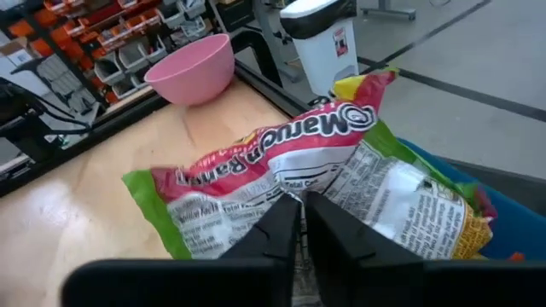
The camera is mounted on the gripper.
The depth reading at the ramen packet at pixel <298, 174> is 11 centimeters.
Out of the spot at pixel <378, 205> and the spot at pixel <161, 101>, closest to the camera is the spot at pixel <378, 205>.
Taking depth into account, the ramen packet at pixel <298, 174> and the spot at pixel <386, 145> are 4 centimeters apart.
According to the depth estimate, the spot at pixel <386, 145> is 11 centimeters from the camera.
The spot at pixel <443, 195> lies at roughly 10 centimeters from the camera.
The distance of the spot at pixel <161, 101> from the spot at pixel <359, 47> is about 191 centimeters.
